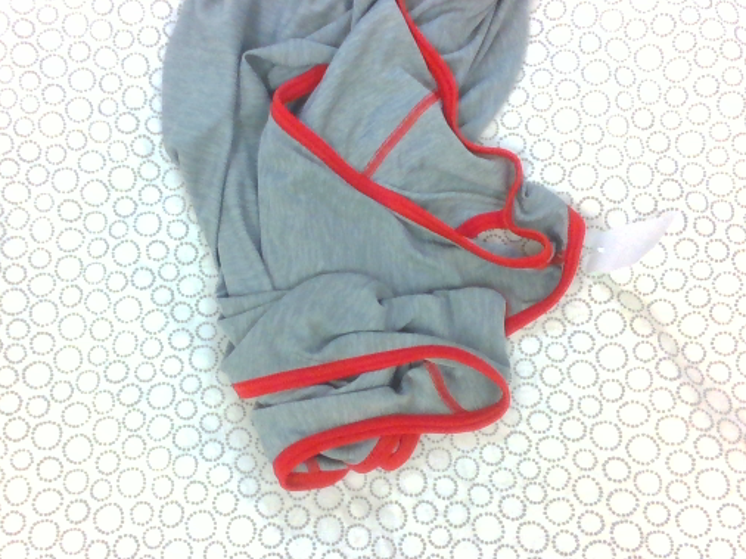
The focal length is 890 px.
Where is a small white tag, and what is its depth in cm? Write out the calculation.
Pixel: (628, 242)
Edge pixels: (627, 224), (636, 263)
Size in the image = sqrt((636 - 627)**2 + (263 - 224)**2) = 40 px
True size ~ 2.2 cm
Distance from the camera = focal length * true size / size in the image = 890 * 2.2 / 40 = 49.0 cm
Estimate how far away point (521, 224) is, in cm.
47.2
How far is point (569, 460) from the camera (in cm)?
47.4
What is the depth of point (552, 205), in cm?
47.0
